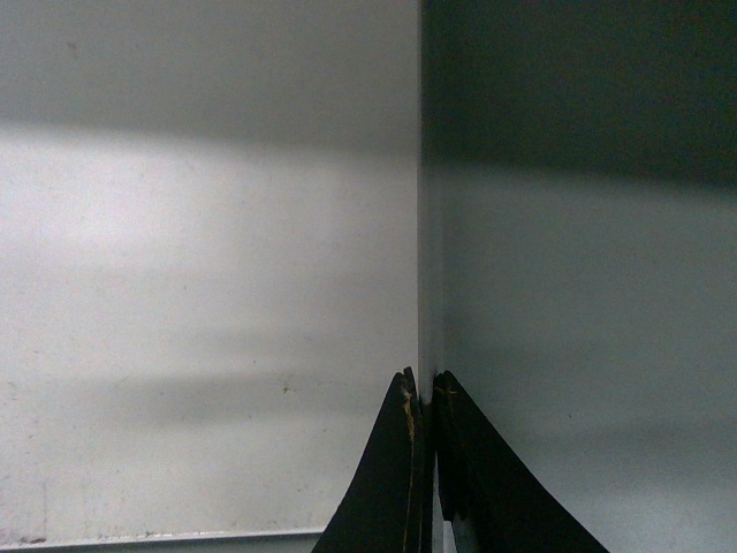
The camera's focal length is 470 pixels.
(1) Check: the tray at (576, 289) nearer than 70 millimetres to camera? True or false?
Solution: false
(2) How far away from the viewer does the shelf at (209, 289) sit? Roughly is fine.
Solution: 163 millimetres
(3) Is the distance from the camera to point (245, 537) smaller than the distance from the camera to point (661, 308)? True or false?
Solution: false
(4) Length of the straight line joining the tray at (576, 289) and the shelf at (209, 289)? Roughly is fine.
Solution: 119 millimetres
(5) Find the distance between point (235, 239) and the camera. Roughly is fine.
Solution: 167 millimetres
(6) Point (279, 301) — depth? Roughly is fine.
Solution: 166 millimetres
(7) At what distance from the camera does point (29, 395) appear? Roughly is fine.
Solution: 150 millimetres
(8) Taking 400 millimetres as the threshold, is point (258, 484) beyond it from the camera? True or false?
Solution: false
